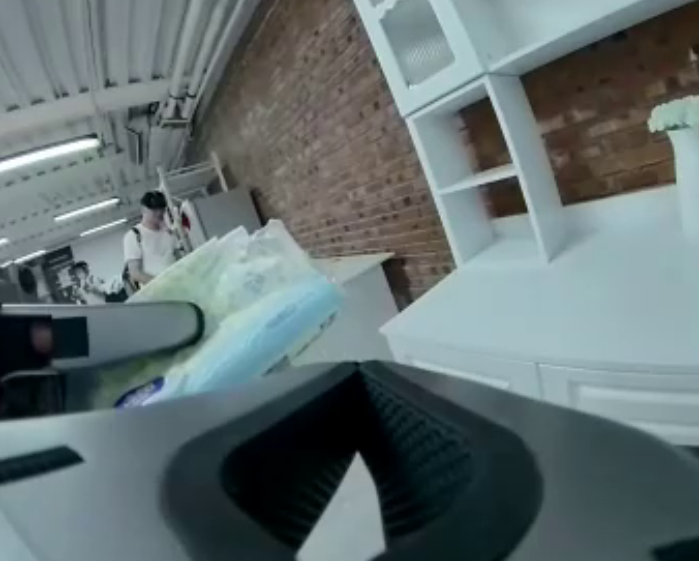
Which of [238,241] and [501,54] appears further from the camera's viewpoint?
[501,54]

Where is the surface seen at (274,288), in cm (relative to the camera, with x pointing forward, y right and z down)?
(15.5, -3.7, 0.5)

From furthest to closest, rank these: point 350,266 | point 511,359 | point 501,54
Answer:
1. point 350,266
2. point 501,54
3. point 511,359

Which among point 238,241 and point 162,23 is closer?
point 238,241

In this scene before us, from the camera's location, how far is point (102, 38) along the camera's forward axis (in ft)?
5.182

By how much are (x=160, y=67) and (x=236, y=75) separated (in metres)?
1.038

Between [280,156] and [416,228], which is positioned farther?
[280,156]

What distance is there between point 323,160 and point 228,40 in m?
1.377

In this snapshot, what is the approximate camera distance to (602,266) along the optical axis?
0.589 meters

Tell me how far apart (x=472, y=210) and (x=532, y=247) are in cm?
24.3

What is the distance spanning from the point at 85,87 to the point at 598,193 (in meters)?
3.911

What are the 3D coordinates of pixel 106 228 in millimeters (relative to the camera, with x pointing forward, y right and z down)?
(4244, -3893, -643)

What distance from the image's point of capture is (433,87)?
714mm

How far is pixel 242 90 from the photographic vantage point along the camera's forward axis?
7.027ft

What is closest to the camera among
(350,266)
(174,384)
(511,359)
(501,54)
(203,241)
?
(174,384)

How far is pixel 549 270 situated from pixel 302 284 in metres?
0.749

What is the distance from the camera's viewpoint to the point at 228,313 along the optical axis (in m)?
0.152

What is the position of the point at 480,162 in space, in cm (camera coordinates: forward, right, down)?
(104.3, 49.6, -42.7)

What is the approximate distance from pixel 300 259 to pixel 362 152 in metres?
1.468

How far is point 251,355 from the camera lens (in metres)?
0.133

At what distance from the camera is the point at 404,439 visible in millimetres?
91

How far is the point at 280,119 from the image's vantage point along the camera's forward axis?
1.920m

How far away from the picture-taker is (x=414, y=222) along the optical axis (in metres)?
1.445
